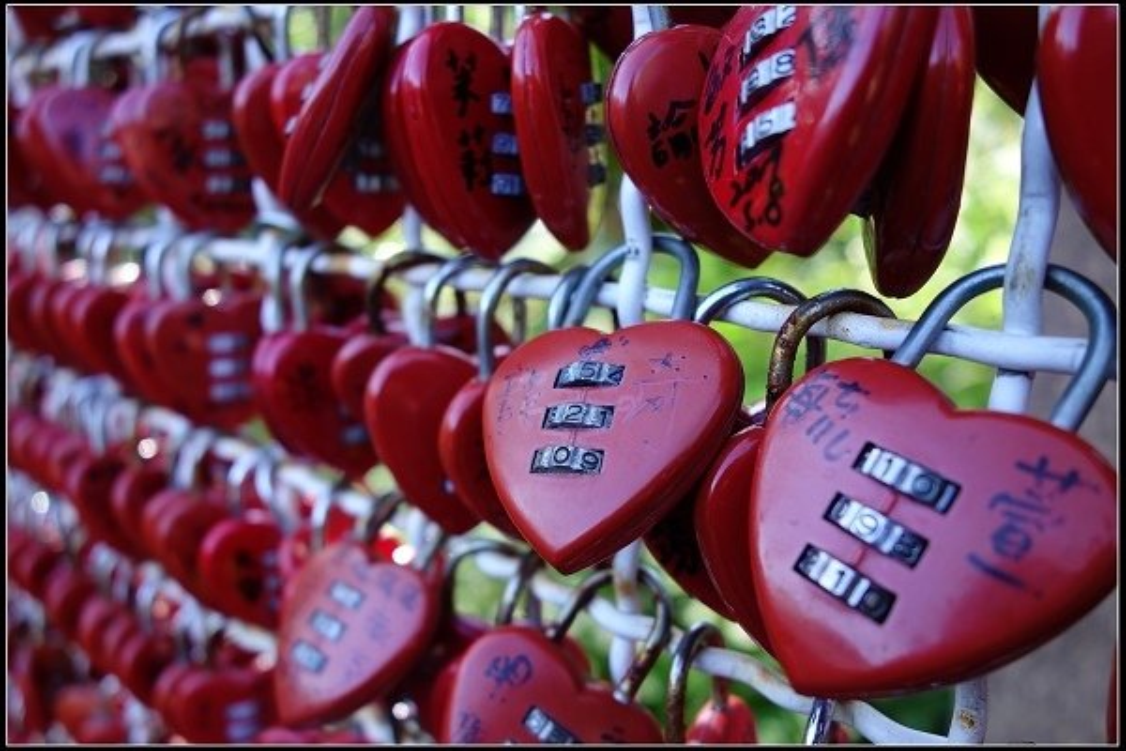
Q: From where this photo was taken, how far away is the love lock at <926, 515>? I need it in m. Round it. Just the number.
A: 0.33
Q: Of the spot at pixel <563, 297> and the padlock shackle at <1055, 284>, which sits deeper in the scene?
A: spot at pixel <563, 297>
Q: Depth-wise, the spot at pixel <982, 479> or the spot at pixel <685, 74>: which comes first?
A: spot at pixel <982, 479>
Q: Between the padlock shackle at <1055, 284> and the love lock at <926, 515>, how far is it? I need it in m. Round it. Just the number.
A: 0.05
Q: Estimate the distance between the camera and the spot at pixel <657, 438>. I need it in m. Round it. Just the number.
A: 0.38
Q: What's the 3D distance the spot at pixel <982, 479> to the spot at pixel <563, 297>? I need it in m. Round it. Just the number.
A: 0.15
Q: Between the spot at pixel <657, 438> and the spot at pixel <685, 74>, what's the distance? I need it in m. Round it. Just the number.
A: 0.08
